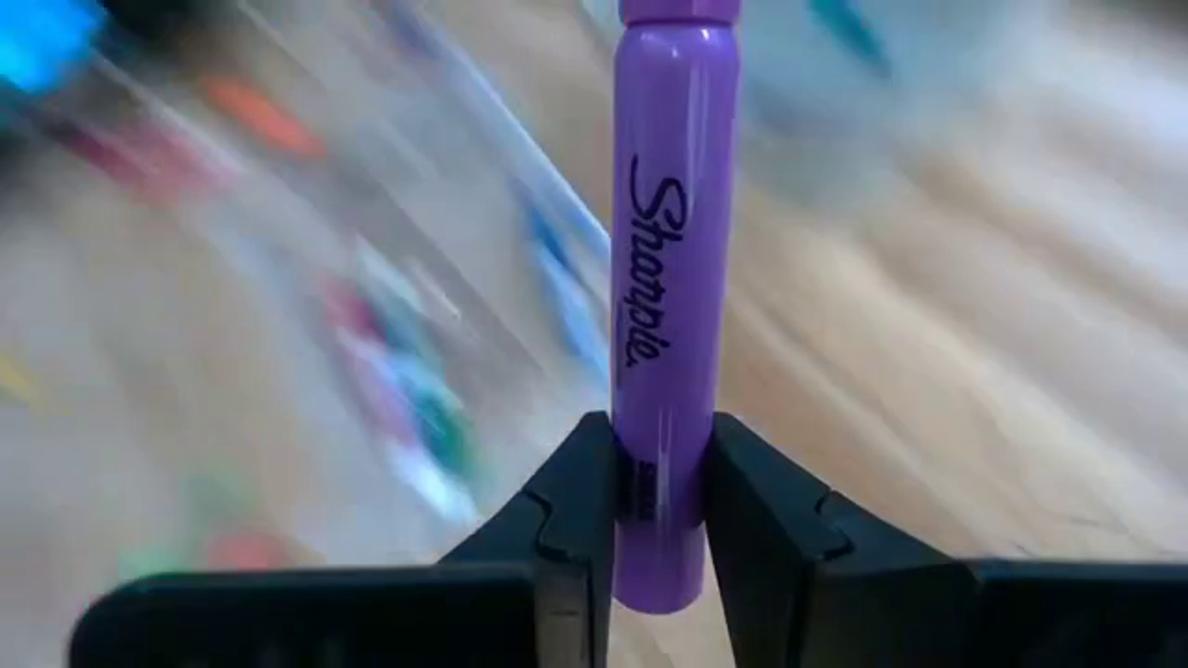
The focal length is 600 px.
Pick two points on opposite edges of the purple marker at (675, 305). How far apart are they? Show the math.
True span ≈ 1.5 cm
Edges: (615, 303), (721, 308)
Span in pixels = √((721 - 615)² + (308 - 303)²) = 106 px
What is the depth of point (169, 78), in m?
0.458
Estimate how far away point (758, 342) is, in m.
0.257
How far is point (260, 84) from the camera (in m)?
0.424
